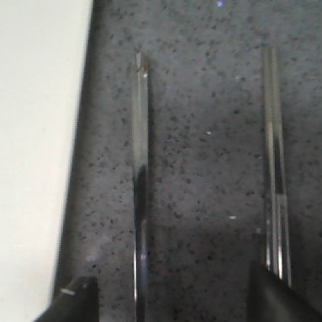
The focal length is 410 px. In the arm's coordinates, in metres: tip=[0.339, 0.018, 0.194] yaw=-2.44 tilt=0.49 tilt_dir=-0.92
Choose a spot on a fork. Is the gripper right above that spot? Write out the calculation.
Fork: pixel (140, 218)
Spot straight below the gripper: (173, 281)
Gap right in the image ≈ -0.015 m
Gap up in the image ≈ 0.030 m
Image right, in the arm's axes = (cos(yaw), sin(yaw)) = (cos(-2.44), sin(-2.44)) = (-0.764, -0.645)
Image up, in the arm's axes = (-sin(yaw), cos(yaw)) = (0.645, -0.764)
Move = gap right * image right + gap up * image up = -0.015 * (-0.764, -0.645) + 0.030 * (0.645, -0.764) = (0.031, -0.013) m
New position = tip + move = (0.339, 0.018) + (0.031, -0.013) = (0.370, 0.005) m
Distance to move = sqrt(0.031^2 + (-0.013)^2) = 0.034 m
Lined up (within 0.02 m)? 0.034 >= 0.02, so no
